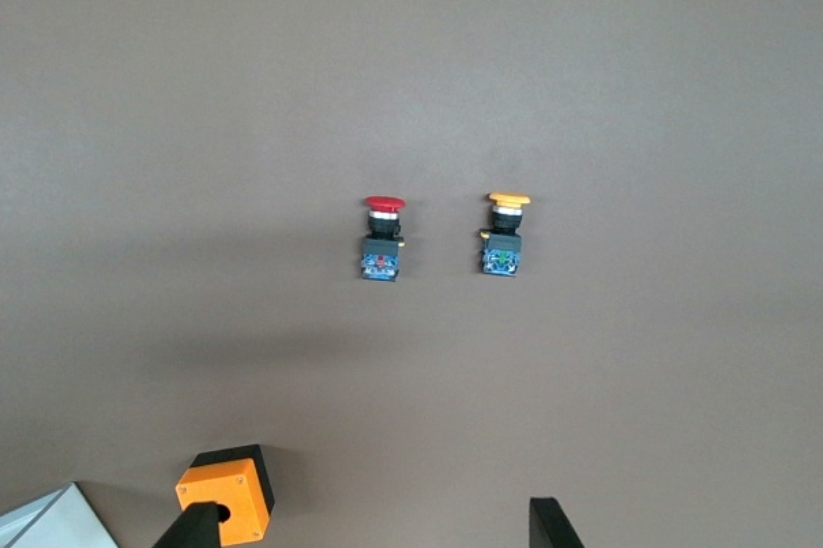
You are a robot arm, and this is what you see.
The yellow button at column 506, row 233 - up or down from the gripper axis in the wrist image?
up

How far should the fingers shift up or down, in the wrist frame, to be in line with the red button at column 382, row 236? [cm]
up: 9.6

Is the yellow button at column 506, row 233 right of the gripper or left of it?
right

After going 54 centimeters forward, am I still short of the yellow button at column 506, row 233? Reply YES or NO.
NO

